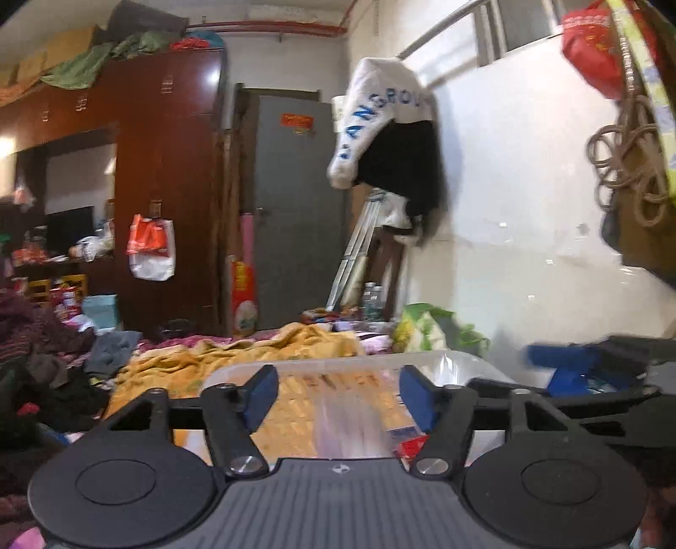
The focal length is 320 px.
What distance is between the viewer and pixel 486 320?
1.023 meters

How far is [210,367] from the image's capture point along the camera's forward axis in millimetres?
1022

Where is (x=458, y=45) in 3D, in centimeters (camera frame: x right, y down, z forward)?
(50.6, -108.0, 93.4)

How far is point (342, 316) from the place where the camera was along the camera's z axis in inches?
70.60

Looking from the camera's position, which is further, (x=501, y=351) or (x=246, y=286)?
(x=246, y=286)

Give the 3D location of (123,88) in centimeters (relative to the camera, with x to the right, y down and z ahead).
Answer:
(-164.7, -162.6, 156.6)

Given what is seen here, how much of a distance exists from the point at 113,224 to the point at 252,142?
1.293 m

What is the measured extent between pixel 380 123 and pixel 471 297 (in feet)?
2.383

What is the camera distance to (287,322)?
270.5cm

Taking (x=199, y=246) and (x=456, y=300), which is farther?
(x=199, y=246)

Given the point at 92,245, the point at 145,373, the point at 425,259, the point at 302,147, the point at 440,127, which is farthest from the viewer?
the point at 302,147

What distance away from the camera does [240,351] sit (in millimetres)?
1120

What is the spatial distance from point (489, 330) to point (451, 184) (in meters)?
0.604

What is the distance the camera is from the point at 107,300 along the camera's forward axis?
1.876 m

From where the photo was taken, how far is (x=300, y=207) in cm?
254.2

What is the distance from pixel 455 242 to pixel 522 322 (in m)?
0.456

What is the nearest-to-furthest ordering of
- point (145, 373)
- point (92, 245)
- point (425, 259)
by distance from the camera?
point (145, 373) < point (425, 259) < point (92, 245)

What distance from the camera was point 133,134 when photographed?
172.3 centimetres

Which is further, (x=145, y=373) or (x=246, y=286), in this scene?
(x=246, y=286)

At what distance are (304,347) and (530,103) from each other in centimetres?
111.8

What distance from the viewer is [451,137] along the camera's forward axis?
1126mm

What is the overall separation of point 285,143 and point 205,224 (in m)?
0.954

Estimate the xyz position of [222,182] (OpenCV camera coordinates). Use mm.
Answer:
(-933, -952, 2294)
